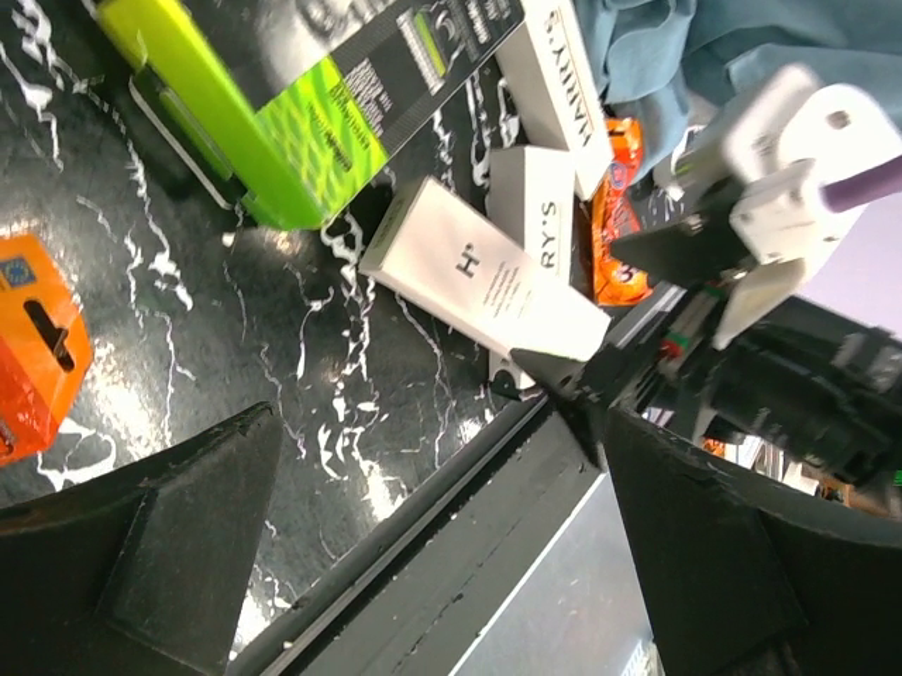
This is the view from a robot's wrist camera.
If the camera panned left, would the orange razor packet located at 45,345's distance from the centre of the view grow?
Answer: no
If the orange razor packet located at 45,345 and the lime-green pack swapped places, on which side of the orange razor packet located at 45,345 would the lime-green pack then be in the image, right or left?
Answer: left
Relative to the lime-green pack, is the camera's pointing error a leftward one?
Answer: no
